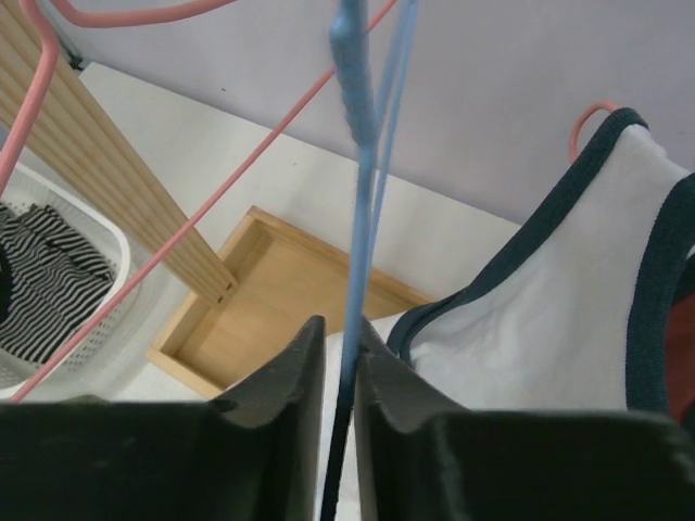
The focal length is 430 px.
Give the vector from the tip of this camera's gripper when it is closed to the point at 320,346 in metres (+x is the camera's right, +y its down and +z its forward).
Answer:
(-0.004, 0.003, -0.028)

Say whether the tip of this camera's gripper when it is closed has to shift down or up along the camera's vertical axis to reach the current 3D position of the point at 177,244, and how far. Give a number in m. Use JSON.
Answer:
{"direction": "up", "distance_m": 0.039}

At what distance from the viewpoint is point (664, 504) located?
1.16 inches

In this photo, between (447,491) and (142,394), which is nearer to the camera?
(447,491)

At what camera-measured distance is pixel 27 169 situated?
563 millimetres

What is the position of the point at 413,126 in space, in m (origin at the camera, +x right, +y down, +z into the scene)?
(0.086, -0.181, 0.557)

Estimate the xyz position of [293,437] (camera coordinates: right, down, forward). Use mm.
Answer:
(-8, 26, 63)

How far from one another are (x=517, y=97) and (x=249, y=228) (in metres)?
0.358

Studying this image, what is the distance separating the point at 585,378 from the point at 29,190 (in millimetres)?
732

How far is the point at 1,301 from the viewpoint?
0.555 meters

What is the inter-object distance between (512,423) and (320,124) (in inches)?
25.59

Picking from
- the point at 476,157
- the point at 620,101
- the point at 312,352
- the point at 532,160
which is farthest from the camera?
the point at 476,157

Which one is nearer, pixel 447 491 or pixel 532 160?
pixel 447 491

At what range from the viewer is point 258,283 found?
588mm

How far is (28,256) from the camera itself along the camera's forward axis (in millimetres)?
582

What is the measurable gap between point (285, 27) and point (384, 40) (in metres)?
0.132

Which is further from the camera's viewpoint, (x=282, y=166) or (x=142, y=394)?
(x=282, y=166)

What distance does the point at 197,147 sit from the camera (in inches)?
26.85

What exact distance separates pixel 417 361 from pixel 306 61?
399mm

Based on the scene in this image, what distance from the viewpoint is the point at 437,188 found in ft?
2.131

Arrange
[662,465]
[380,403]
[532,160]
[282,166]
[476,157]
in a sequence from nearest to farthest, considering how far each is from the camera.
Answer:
[662,465] → [380,403] → [532,160] → [476,157] → [282,166]

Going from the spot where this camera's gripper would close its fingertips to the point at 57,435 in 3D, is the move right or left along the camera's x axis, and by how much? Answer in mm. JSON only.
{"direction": "left", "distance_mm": 18}

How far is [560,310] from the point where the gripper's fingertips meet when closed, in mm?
146

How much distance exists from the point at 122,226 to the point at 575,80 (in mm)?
428

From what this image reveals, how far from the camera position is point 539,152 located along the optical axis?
1.644ft

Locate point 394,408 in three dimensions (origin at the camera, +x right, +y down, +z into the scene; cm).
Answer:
(0.8, 2.4, 7.2)

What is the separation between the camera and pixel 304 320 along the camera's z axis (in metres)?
0.568
